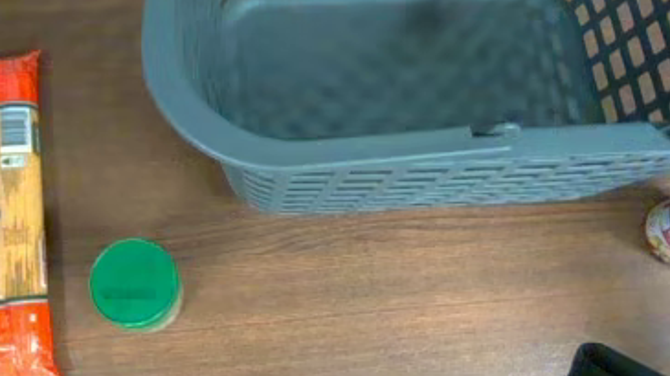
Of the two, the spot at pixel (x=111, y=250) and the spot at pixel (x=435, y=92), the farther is the spot at pixel (x=435, y=92).
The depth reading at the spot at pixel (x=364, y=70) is 0.579 meters.
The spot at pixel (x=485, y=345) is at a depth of 0.549 meters.
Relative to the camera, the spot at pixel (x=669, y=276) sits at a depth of 0.599 meters.
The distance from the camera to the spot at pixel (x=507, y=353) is 0.550 meters.
